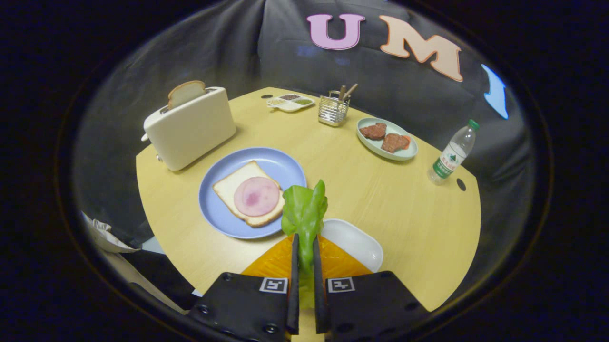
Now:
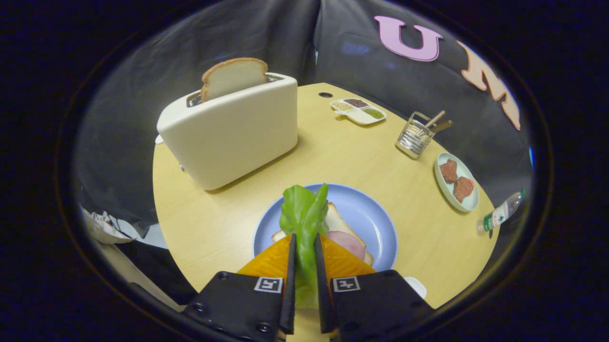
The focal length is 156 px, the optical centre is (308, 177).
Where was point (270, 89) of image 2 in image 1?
[208, 97]
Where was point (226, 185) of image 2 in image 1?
[188, 165]
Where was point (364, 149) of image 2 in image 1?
[289, 128]
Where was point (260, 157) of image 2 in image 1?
[209, 143]
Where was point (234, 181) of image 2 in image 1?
[195, 164]
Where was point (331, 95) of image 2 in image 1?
[271, 95]
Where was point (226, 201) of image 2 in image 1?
[189, 177]
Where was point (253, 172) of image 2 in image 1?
[207, 156]
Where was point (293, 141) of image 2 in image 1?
[232, 130]
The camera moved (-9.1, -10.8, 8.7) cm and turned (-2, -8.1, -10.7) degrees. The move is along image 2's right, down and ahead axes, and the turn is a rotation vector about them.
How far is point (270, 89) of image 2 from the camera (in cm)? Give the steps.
Match in image 1: (208, 97)
Lens distortion: too large to triangulate
Depth by eye ≈ 16.8 cm
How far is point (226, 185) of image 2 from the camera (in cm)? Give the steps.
Match in image 1: (188, 165)
Lens distortion: too large to triangulate
Depth by eye ≈ 26.2 cm
